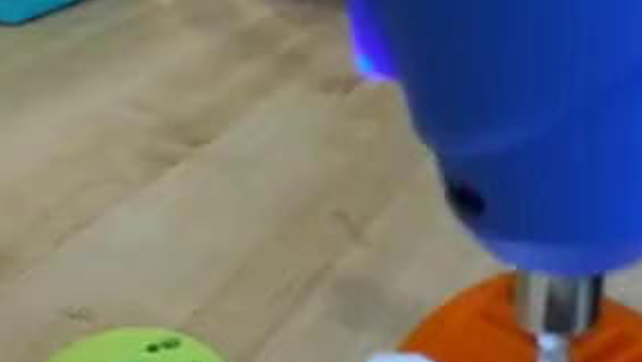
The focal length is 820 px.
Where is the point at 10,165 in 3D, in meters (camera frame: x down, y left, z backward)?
(-0.009, 0.195, -0.517)

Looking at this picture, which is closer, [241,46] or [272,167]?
[272,167]

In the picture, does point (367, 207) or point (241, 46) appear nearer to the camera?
point (367, 207)

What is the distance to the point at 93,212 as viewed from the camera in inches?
19.00

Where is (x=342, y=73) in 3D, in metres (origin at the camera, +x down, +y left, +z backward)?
(-0.089, -0.018, -0.695)

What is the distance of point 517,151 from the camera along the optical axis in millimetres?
89

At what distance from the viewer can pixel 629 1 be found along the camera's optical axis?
0.08 m

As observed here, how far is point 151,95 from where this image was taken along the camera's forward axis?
0.62 meters

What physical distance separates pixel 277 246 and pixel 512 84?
0.40 metres

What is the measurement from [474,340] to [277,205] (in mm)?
401

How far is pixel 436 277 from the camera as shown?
467 millimetres

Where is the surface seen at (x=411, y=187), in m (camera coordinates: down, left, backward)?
(0.005, -0.061, -0.549)

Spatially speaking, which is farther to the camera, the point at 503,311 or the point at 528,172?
the point at 503,311

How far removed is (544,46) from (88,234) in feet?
1.36

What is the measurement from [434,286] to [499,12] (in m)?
0.39

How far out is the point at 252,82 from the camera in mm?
661

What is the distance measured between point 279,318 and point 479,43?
13.86 inches

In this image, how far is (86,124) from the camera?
1.865 ft

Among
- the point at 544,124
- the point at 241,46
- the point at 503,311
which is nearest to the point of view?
the point at 544,124

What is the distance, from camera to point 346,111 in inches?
24.89

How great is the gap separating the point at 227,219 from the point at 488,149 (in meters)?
0.41

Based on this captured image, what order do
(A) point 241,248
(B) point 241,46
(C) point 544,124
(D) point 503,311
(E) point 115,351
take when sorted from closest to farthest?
(C) point 544,124, (D) point 503,311, (E) point 115,351, (A) point 241,248, (B) point 241,46

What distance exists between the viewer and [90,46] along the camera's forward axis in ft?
2.24
